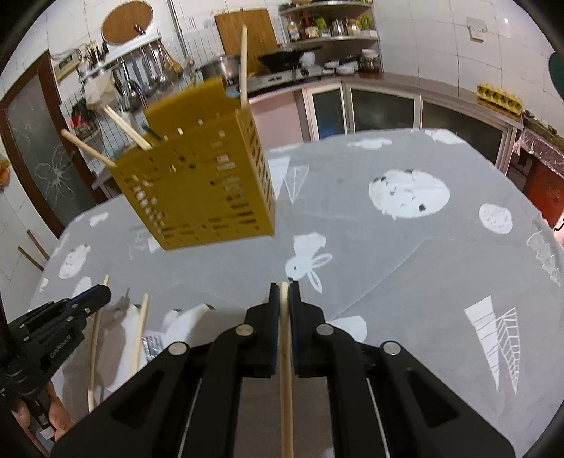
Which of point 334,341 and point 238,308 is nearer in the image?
point 334,341

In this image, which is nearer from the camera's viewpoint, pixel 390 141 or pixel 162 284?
pixel 162 284

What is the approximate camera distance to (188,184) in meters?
0.19

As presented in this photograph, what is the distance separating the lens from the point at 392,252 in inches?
7.12

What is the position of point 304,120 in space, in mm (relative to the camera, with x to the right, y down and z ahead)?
(130, -671, 1195)

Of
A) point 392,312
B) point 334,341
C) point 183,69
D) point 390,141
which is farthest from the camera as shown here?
point 183,69

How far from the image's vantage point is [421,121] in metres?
0.85

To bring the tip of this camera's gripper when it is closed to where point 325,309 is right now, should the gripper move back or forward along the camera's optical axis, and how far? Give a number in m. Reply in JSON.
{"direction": "forward", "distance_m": 0.031}

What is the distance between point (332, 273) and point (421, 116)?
3.674 feet

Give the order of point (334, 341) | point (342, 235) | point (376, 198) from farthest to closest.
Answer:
point (376, 198) → point (342, 235) → point (334, 341)

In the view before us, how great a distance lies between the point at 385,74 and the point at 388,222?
159.0 cm

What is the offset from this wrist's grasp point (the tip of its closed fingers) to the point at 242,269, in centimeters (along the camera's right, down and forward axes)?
(-4.0, 0.0, 7.7)

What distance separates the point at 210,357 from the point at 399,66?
1919 mm

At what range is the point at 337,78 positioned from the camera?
3.576 feet

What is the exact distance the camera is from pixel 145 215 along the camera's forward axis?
214 millimetres

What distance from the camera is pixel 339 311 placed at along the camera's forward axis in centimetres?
15.6

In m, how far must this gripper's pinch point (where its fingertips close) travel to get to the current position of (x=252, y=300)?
0.06

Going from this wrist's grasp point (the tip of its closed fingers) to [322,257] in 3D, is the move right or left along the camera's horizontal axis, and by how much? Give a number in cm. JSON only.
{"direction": "right", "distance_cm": 3.5}

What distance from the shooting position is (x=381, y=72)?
1.21 meters

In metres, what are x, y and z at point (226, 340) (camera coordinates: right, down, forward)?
(-0.019, 0.038, 0.067)

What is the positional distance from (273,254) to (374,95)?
126.1 centimetres

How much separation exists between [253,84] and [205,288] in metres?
1.12

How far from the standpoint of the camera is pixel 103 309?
7.80 inches

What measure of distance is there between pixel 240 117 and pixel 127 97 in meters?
1.16

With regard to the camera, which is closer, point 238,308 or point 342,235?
point 238,308

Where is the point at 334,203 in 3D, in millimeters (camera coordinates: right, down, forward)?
(59, -32, 243)

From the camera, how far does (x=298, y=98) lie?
109.4 cm
